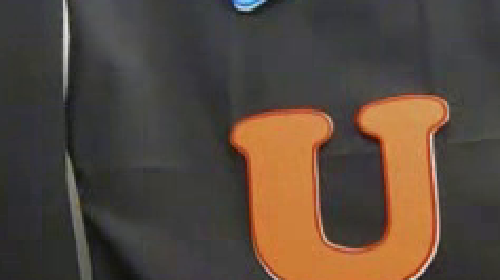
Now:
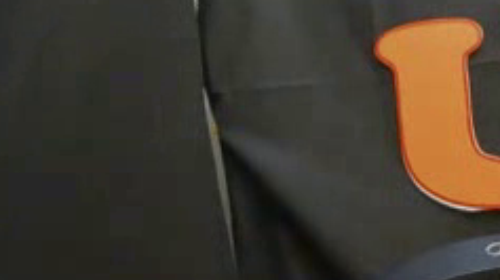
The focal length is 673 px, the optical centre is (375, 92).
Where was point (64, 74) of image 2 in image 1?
out of view
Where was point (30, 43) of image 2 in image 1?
out of view
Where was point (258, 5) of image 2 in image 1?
[124, 85]
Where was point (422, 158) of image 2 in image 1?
[271, 245]
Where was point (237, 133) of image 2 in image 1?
[98, 210]
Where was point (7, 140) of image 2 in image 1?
out of view
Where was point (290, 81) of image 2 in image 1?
[149, 160]
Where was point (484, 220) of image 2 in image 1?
out of view
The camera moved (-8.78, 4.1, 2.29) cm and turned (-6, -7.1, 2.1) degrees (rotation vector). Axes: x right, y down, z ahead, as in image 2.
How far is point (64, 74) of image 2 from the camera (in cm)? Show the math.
Same point in image 1: out of view, so can't triangulate
Depth by eye ≈ 81.3 cm
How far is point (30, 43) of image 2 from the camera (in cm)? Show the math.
Same point in image 1: out of view, so can't triangulate
Depth by eye ≈ 78.0 cm
